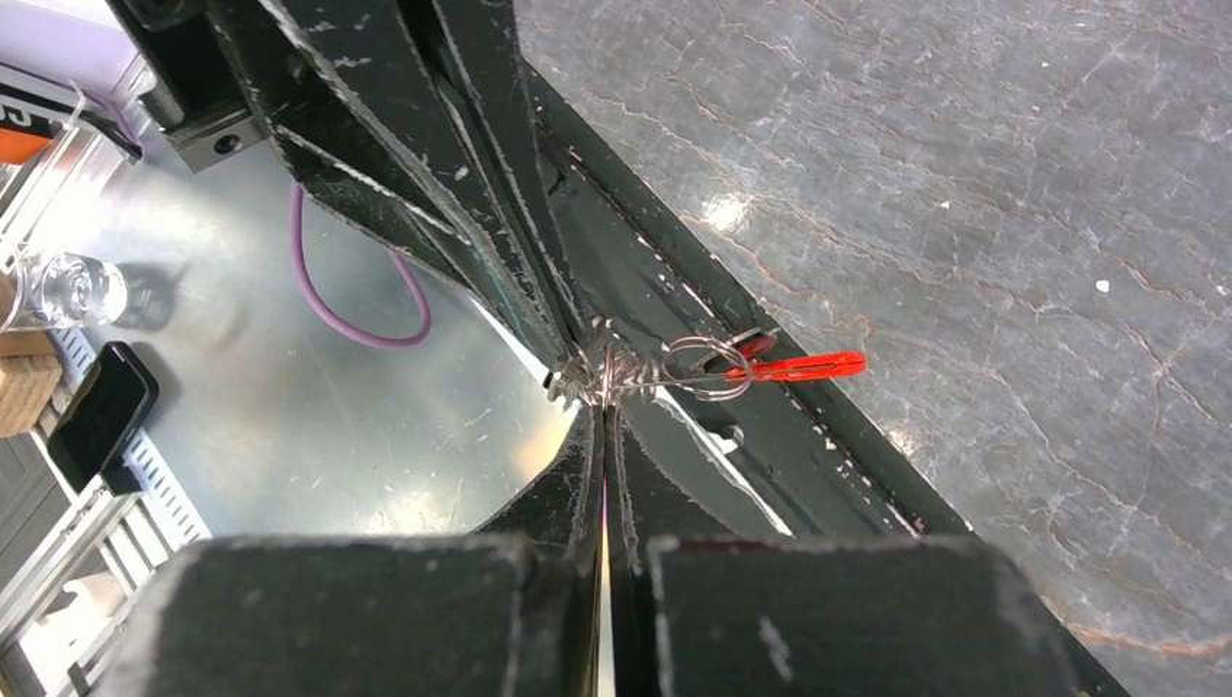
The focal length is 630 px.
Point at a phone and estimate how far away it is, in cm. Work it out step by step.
Location: (116, 392)
Edges: (90, 480), (118, 342)
Apparent span = √((118 - 90)² + (480 - 342)²) = 141 px
Physical span ≈ 13.8 cm
Depth = focal length · physical span / apparent span = 630 · 13.8 / 141 = 61.7 cm
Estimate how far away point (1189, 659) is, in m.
0.349
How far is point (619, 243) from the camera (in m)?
0.449
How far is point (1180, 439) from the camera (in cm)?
35.0
